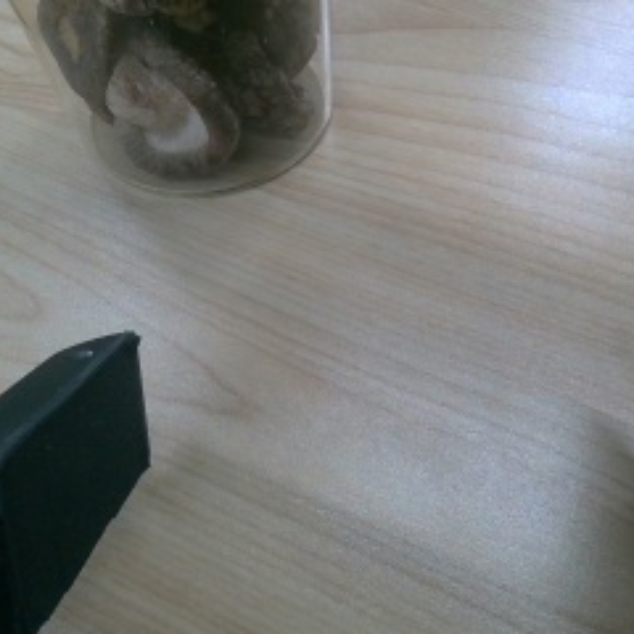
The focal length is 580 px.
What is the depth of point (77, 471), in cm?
6.8
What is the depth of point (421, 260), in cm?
12.5
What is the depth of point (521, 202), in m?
0.133
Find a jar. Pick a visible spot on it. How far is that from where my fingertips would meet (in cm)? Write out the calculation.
Where the fingertips would meet: at (401, 350), depth ≈ 11.2 cm
Jar: at (191, 75), depth ≈ 11.2 cm
Ahead = object depth - fingertip depth = 11.2 - 11.2 = 0.0 cm
Right of the fingertips ≈ -4.1 cm
Down from the fingertips ≈ -5.4 cm
Straight-line distance = √(ahead² + right² + down²) = √(0.0² + (-4.1)² + (-5.4)²) = 6.8 cm
